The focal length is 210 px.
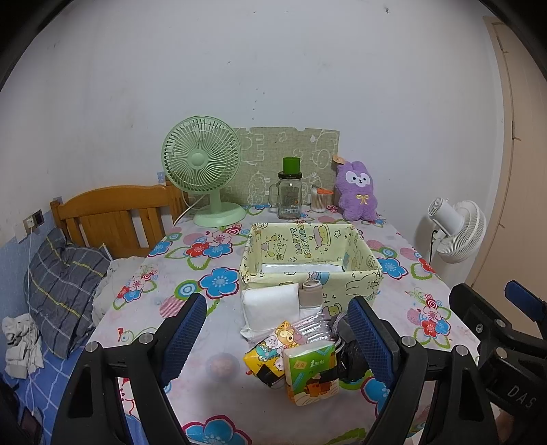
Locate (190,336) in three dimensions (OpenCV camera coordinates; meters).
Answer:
(-0.041, 0.047, 0.088)

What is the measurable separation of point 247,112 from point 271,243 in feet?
1.630

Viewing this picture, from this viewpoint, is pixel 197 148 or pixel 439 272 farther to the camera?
pixel 439 272

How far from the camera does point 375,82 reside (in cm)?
55.0

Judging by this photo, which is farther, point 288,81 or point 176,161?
point 288,81

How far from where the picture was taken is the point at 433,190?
0.743 m

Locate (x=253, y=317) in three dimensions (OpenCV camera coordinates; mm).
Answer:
(-28, 97, 248)

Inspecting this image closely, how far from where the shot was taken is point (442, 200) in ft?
2.012

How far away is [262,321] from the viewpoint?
0.824ft

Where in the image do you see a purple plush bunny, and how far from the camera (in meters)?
(357, 192), 0.630 meters

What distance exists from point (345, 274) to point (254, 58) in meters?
0.726

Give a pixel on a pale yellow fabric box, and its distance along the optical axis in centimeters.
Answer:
(342,281), 26.0 centimeters

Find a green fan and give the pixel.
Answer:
(203, 164)

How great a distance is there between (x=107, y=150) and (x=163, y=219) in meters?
0.424

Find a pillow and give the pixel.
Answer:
(61, 284)

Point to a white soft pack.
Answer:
(269, 303)

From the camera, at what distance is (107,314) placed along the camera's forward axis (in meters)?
0.287

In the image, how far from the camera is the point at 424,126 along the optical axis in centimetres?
61.5

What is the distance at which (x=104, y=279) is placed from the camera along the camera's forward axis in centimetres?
62.5

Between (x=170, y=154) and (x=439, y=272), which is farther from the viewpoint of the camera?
(x=439, y=272)

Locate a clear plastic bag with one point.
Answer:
[311, 330]

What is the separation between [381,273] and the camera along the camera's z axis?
0.259 metres

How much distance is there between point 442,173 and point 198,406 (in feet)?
3.678
